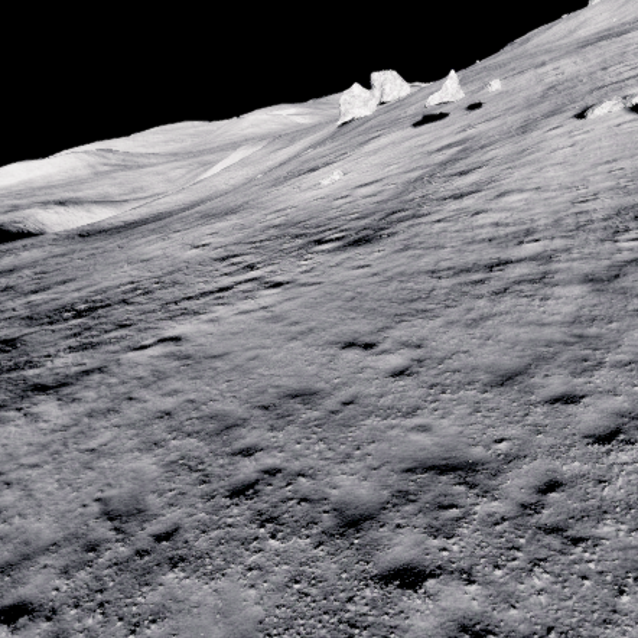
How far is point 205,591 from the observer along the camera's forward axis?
662cm

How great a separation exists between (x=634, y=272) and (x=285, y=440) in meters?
9.04

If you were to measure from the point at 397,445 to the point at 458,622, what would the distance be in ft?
10.1

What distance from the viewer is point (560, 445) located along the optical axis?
717 cm

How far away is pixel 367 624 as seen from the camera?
5.61 metres

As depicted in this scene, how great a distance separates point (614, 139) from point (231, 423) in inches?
796

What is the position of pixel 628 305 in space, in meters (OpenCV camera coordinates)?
(6.59, -0.33, 9.96)

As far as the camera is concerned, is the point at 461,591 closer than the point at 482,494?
Yes

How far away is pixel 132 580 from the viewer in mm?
7129

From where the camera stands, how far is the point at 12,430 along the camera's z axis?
509 inches

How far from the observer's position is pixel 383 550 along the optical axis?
21.1 feet

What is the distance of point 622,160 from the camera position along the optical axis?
17.6 m

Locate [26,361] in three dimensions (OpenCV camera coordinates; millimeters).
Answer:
(-11542, 1614, 18255)

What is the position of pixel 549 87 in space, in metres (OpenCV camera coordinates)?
(16.96, -17.15, 32.92)

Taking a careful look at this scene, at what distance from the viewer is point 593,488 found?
6.36 m

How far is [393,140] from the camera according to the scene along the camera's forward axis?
38.7 meters

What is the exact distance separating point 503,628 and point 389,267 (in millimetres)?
12364

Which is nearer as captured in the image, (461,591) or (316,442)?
(461,591)

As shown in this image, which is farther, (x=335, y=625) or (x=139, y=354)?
(x=139, y=354)

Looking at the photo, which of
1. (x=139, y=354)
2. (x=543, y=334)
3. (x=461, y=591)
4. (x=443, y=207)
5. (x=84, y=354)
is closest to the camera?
(x=461, y=591)

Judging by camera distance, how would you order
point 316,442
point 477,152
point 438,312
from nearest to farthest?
point 316,442 → point 438,312 → point 477,152

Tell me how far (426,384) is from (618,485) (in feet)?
12.5

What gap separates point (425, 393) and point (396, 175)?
877 inches
